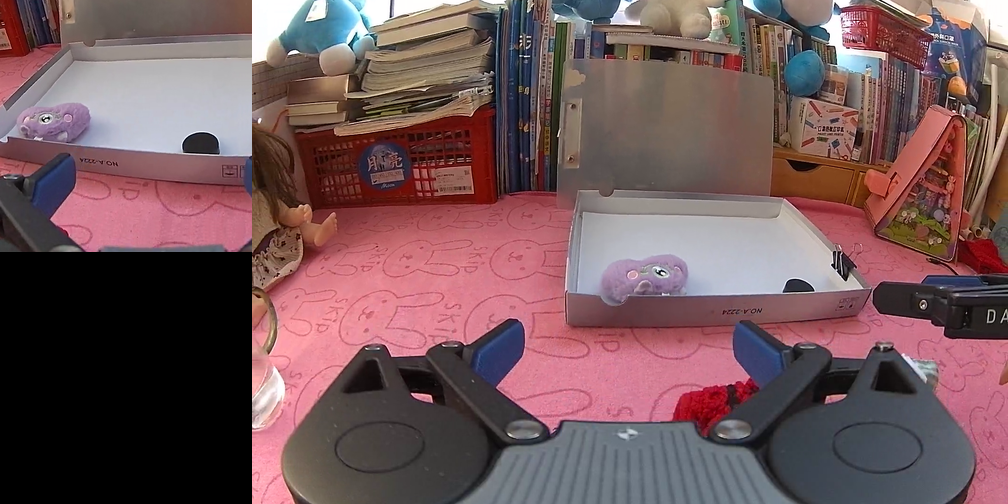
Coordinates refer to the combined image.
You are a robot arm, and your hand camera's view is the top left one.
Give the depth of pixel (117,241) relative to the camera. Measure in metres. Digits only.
0.244
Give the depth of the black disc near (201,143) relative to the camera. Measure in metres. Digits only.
0.292
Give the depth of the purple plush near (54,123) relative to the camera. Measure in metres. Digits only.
0.323
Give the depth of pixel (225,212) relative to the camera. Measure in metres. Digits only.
0.244
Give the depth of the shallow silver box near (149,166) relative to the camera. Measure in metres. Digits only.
0.275
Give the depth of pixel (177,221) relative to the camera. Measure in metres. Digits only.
0.248
